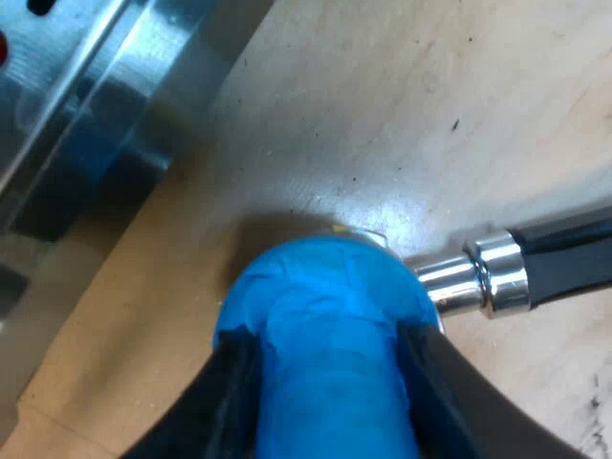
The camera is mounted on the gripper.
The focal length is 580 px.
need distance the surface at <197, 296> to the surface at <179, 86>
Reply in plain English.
The surface at <197, 296> and the surface at <179, 86> sit about 0.071 m from each other.

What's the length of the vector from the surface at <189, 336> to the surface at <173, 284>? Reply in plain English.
distance from the surface at <189, 336> to the surface at <173, 284> is roughly 0.018 m

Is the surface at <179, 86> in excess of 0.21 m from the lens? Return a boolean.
false

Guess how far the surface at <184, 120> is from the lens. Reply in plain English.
The image puts the surface at <184, 120> at a depth of 0.156 m.

